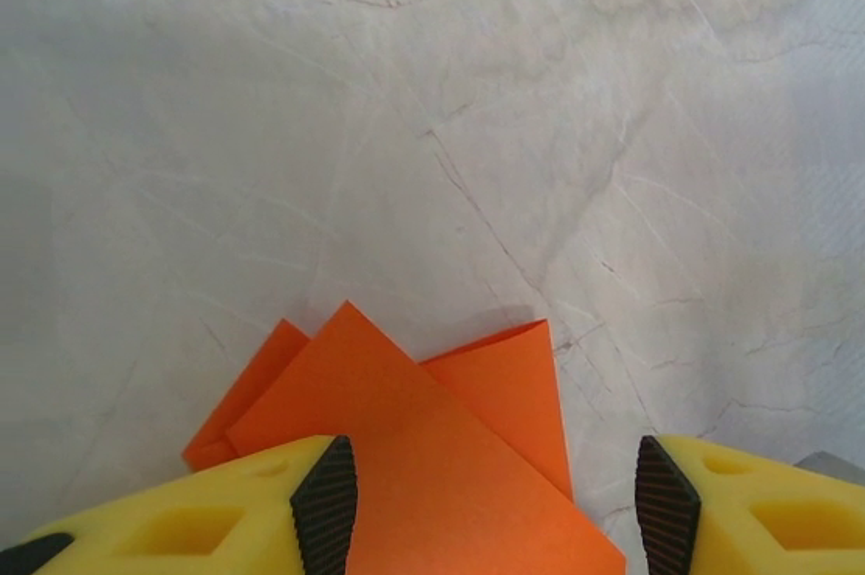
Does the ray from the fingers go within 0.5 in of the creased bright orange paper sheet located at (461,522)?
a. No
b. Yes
a
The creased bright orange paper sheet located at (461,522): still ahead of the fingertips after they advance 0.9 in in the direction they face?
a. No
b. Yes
a
